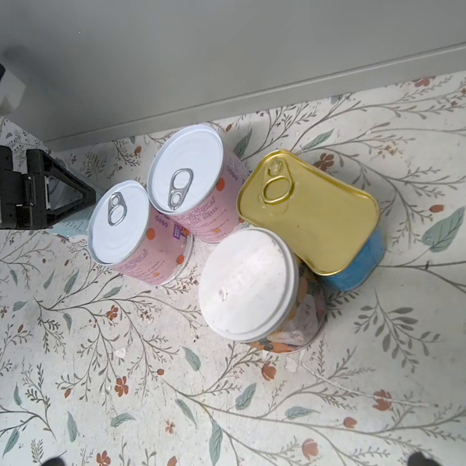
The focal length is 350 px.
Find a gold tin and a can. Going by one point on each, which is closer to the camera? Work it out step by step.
Gold tin: pixel (319, 213), depth ~ 22.4 cm
Can: pixel (195, 172), depth ~ 27.4 cm
Comparison: 22.4 < 27.4
Answer: gold tin
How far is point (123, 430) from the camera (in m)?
0.317
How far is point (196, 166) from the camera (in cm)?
27.6
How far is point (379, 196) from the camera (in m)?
0.258
